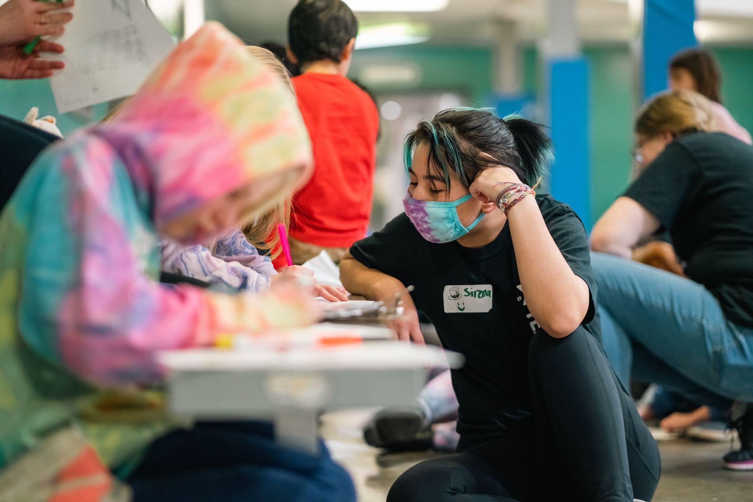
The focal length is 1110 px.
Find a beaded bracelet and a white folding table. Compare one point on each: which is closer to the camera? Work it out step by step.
Beaded bracelet: at (513, 194), depth ≈ 190.7 cm
White folding table: at (297, 383), depth ≈ 131.6 cm
Comparison: 131.6 < 190.7
Answer: white folding table
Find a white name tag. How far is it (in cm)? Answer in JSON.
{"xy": [467, 299], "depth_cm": 204.0}
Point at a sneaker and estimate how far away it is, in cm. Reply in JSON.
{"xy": [399, 430], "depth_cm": 274.8}
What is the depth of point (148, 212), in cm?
141.7
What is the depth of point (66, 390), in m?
1.415
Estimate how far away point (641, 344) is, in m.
2.558
